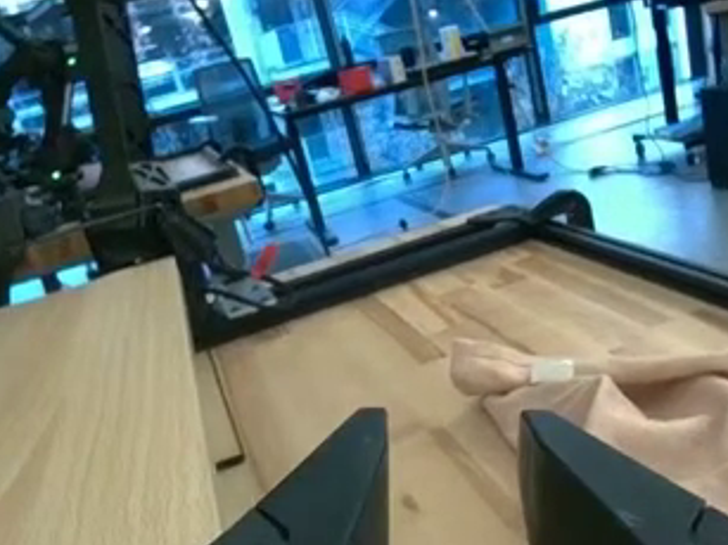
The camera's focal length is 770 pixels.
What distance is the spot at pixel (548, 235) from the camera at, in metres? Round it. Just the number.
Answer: 0.81
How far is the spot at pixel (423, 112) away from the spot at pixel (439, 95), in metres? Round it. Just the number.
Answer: 0.15
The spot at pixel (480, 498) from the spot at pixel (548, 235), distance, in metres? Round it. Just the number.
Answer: 0.45
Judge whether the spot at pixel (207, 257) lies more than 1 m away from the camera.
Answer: no
